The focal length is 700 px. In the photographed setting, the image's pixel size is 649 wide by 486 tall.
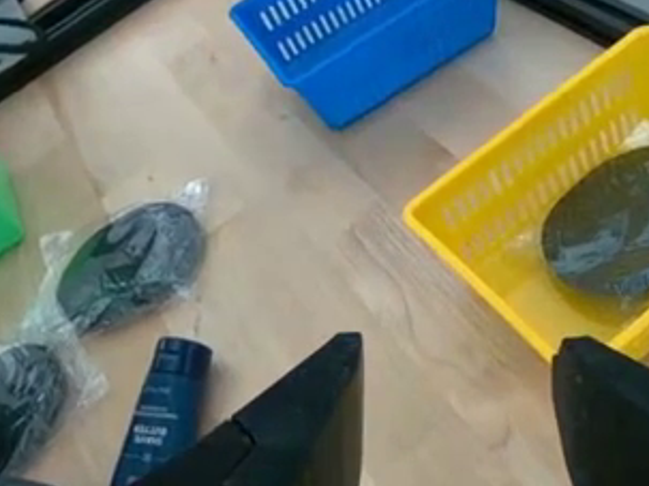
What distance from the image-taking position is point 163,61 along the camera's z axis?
577 mm

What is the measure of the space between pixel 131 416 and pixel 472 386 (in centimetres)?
18.1

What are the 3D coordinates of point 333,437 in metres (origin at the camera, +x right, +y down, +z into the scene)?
(0.001, 0.022, 0.077)

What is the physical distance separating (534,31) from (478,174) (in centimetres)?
16.7

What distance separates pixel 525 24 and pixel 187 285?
0.27 metres

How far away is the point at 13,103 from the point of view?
2.070 feet

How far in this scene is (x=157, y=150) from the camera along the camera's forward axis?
1.655 ft

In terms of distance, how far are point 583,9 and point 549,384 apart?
0.23m

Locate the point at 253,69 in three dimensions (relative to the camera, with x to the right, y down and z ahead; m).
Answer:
(-0.051, -0.128, 0.519)

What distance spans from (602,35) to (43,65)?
1.579 ft

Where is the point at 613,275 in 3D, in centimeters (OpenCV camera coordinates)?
(12.5, 1.4, 29.0)

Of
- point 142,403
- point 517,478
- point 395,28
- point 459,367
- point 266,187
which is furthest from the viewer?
point 266,187

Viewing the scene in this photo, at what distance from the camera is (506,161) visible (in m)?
0.32

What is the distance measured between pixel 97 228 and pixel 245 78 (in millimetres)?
150

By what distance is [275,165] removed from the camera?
0.45 metres

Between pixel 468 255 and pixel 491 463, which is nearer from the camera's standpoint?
pixel 491 463

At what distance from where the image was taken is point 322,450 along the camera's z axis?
2.81 inches

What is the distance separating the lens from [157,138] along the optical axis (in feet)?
1.68

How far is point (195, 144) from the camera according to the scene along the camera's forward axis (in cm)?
49.3

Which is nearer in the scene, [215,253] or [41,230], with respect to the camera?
[215,253]

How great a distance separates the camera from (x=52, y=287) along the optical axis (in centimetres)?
45.4

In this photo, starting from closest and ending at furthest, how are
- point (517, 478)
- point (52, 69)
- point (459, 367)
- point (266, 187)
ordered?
point (517, 478), point (459, 367), point (266, 187), point (52, 69)
